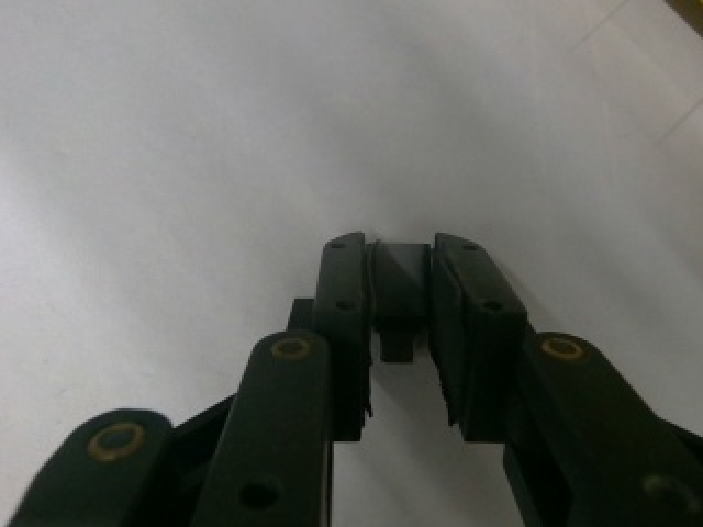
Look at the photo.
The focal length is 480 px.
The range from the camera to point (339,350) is 2.9 inches.
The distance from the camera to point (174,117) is 4.5 inches.
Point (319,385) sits 2.5 inches from the camera.
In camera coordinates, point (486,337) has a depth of 2.9 inches.
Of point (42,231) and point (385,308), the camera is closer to point (385,308).
